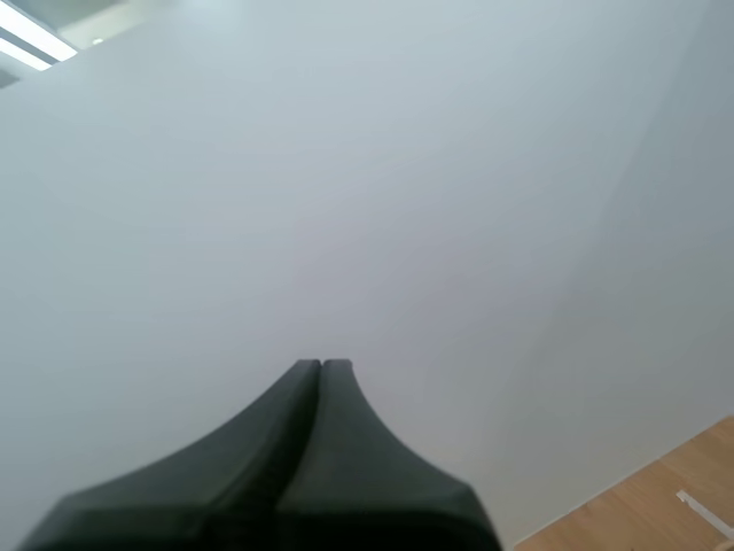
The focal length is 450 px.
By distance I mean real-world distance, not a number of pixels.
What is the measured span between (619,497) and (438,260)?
43.5cm

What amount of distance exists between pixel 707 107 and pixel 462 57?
0.33 m

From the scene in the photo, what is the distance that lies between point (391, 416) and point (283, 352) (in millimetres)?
158

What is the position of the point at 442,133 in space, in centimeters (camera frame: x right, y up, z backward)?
(7.4, 15.6, -49.4)

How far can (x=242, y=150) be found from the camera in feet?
1.51

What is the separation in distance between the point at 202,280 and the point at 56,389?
197 mm

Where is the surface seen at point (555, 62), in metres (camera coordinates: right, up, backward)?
(0.205, 0.240, -0.502)

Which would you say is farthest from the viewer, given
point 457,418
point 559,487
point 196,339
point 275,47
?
point 559,487

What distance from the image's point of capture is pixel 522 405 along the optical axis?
58.8 cm

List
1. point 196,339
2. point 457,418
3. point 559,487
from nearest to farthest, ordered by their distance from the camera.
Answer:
point 196,339 → point 457,418 → point 559,487

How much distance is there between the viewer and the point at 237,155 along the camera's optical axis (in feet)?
1.51

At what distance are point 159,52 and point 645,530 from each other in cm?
78.6

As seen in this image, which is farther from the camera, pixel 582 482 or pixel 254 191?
pixel 582 482

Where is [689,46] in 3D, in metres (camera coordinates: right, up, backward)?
(0.378, 0.274, -0.530)

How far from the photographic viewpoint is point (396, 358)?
1.775 feet

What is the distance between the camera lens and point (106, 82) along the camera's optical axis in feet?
1.39

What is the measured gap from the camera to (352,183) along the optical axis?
1.599 ft

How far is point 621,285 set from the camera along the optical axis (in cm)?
57.8

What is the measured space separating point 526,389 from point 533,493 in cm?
16.1

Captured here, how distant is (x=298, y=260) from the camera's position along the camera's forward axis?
0.49 m

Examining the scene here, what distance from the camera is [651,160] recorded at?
0.55 m

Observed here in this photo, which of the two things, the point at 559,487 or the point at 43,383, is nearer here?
the point at 43,383

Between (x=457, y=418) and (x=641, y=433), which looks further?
(x=641, y=433)
